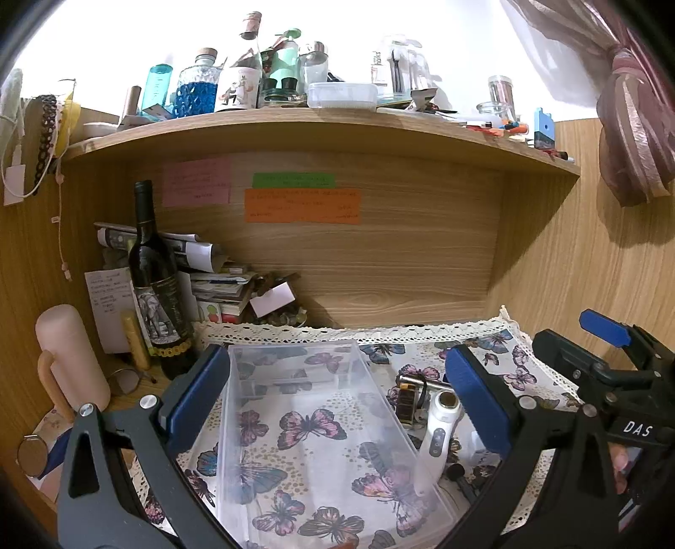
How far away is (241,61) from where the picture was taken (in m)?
0.211

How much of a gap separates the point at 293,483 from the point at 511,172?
2.038 ft

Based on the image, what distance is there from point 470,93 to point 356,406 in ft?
2.066

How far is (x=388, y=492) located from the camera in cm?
18.4

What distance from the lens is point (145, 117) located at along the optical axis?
0.698ft

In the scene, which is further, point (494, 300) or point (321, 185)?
point (494, 300)

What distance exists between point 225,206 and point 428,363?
44.8 cm

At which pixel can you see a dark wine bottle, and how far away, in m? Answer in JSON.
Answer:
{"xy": [156, 286], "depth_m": 0.273}

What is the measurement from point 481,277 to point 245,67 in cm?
58.5

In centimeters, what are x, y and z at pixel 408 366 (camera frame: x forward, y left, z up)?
(38.8, -11.3, -15.2)

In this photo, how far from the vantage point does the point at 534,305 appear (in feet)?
1.224

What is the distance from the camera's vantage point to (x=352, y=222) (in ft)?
1.525

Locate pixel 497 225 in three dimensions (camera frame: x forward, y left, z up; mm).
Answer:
(485, -351, 103)

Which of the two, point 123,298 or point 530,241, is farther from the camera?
point 530,241

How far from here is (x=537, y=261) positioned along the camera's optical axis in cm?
37.0

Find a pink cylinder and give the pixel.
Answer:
(69,359)

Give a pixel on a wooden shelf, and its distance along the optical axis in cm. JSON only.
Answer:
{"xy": [320, 127], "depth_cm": 23.8}

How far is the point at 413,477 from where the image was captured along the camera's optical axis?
0.187 m

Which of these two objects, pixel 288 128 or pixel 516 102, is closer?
pixel 288 128

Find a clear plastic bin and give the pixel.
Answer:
[295, 349]

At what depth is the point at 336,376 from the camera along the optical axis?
1.104 ft
